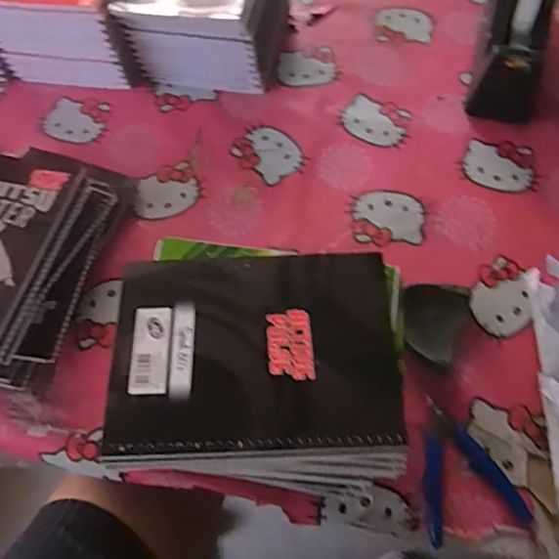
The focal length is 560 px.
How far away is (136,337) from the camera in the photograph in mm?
401

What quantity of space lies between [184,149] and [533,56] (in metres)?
0.404

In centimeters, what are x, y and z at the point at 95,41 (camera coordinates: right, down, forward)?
(-21.8, -28.2, 66.4)

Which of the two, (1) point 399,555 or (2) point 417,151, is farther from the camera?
(1) point 399,555

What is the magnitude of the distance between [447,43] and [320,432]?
0.593 metres

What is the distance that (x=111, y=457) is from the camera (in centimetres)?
36.3

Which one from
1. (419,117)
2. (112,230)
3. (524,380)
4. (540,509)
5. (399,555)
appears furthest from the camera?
(399,555)

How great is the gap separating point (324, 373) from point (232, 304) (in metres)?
0.085

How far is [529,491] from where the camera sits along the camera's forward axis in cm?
47.9

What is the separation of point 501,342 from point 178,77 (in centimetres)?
49.7

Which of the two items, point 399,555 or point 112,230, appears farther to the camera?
point 399,555

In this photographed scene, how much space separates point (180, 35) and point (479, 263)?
1.410 ft

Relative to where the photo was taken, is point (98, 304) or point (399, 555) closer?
point (98, 304)

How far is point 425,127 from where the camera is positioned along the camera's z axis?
67.4cm

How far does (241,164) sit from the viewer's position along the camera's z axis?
65.5cm

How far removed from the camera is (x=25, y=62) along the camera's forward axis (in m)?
0.707

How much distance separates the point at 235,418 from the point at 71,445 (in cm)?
22.1

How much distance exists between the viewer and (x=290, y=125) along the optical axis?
2.246 ft

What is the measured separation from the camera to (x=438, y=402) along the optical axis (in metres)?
0.518

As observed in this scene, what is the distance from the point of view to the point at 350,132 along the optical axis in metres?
0.674

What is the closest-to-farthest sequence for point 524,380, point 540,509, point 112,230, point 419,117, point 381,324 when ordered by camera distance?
point 381,324, point 540,509, point 524,380, point 112,230, point 419,117

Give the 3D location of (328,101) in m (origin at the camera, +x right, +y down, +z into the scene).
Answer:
(0.062, -0.223, 0.698)

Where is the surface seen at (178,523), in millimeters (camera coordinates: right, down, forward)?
(-121, 291, 669)
